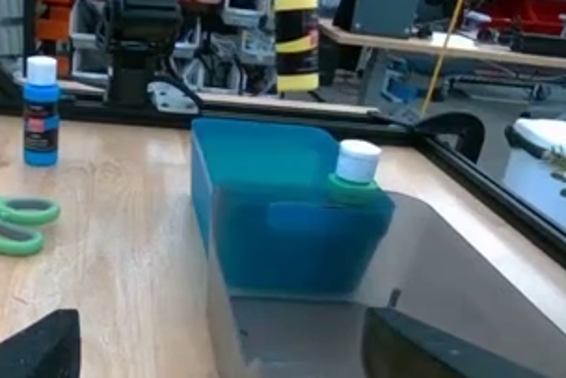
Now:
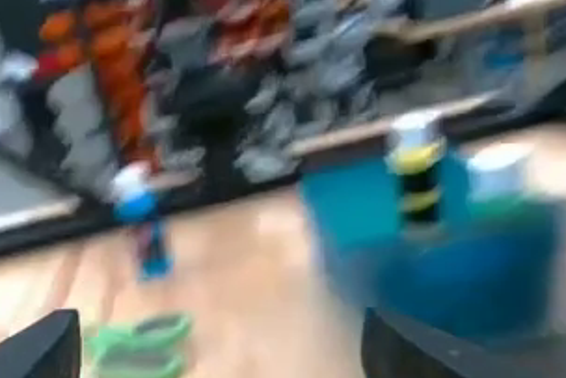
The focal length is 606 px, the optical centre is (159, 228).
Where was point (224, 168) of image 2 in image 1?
[133, 91]
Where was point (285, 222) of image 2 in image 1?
[171, 156]
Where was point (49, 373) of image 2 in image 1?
on the gripper
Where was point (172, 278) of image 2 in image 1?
[53, 171]
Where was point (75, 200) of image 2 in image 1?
out of view
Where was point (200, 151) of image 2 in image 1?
[114, 66]
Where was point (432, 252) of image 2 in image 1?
[284, 205]
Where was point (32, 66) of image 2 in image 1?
out of view
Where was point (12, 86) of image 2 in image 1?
out of view
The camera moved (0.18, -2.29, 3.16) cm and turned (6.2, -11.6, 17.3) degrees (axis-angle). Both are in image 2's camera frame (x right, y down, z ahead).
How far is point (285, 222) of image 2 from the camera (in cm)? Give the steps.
In image 1: (171, 156)
Lens distortion: small
With the camera's turn undone = (171, 156) rotated by (-6.2, 11.6, -17.3) degrees = (281, 201)
Disparity in y = 201 - 222 = -21 px
Pixels from centre = 201 - 228 = -27 px
Depth = (focal length * move down - pixels from centre * move ahead) / disparity = (606 * (-2.29) - (-27) * 3.16) / (-21) = (-1387.74 - (-85.32)) / (-21) = -1302.42 / (-21) = 62.0 cm
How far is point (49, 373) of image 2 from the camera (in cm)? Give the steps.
In image 1: it moves with the camera, so can't triangulate
Depth ~ 8.6 cm
